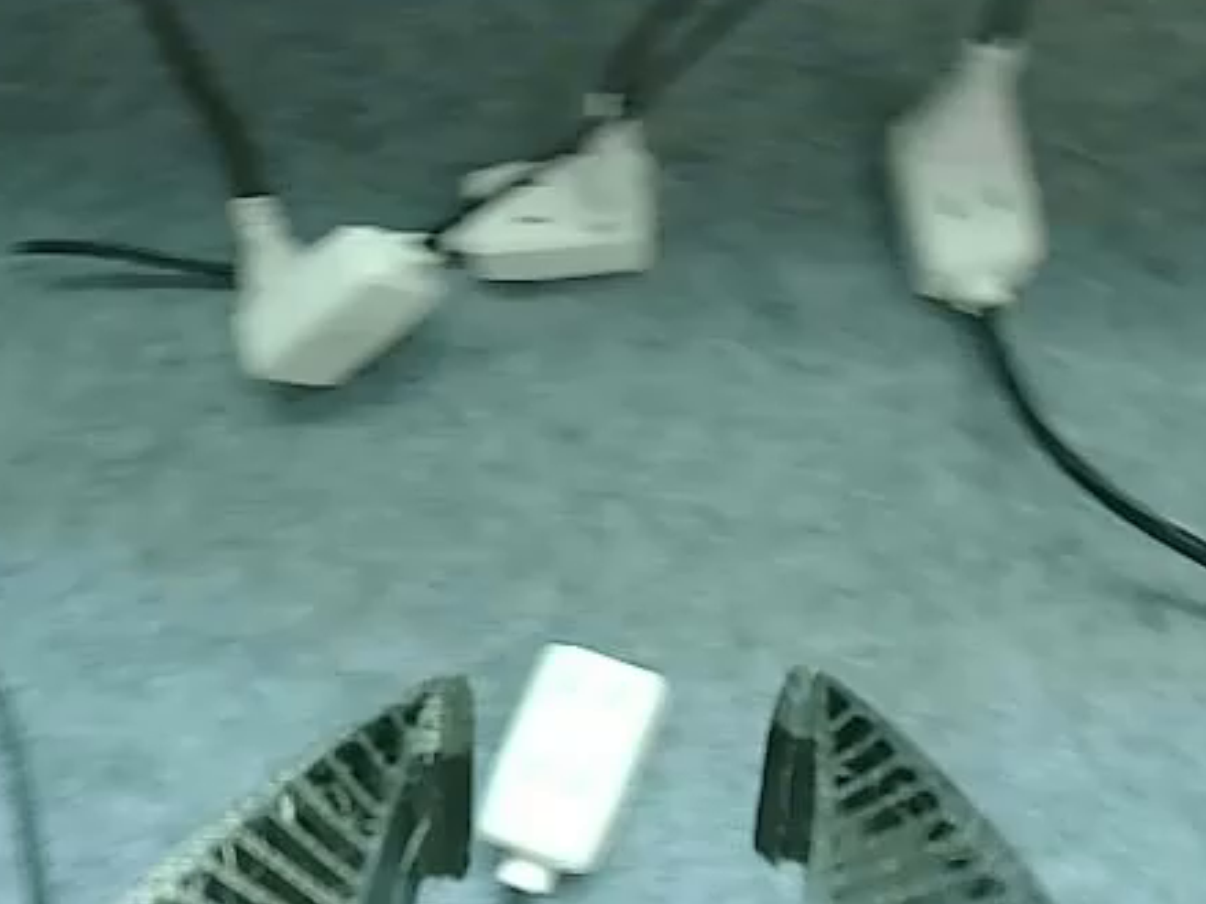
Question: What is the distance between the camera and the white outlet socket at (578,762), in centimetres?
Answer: The depth is 30.0 cm.

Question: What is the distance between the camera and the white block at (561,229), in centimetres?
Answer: The depth is 35.4 cm.

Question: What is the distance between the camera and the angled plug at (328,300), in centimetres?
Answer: The depth is 34.1 cm.

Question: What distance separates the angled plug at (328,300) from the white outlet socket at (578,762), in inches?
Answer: Estimated: 5.6 in.

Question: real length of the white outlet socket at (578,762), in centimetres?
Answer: Roughly 6.1 cm.

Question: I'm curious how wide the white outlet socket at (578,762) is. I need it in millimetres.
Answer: I'd estimate 34 mm.

